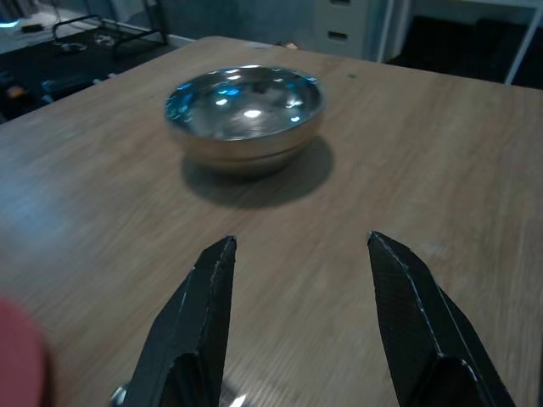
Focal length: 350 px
Looking at this photo, what's the depth of the point at 307,363? Measure in inches. No need to be exact.
Answer: 9 inches
Let me check the distance from the point at 123,123 to the point at 47,373. Measure in inches. No need to be exact.
Answer: 13 inches
Could you estimate how far the point at 520,305 is from the camera? Measure in inches. No need to be exact.
Answer: 10 inches
How far is the point at 61,326 from where the picture was taken? Measure in inches. No need to be exact.
Answer: 10 inches
Compare the point at 47,373 with the point at 123,123: which one is closer to the camera?
Answer: the point at 47,373
Report the point-to-point distance between the point at 209,281 and the point at 520,305. Measure in inches. No need to be exact.
Answer: 10 inches
